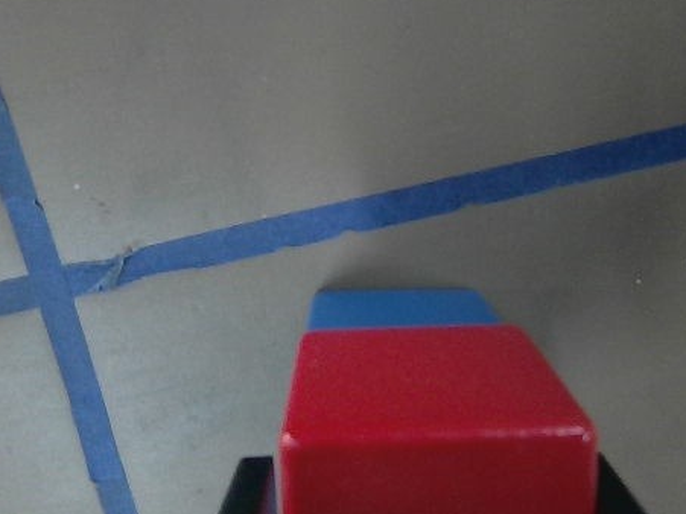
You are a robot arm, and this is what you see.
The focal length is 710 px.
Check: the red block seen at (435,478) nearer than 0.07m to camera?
no
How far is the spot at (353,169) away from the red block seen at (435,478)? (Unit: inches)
4.1
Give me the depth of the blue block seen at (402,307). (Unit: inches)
7.5
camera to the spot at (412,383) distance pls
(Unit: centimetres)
12.7
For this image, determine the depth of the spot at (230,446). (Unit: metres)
0.215
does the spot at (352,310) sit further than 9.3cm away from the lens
yes
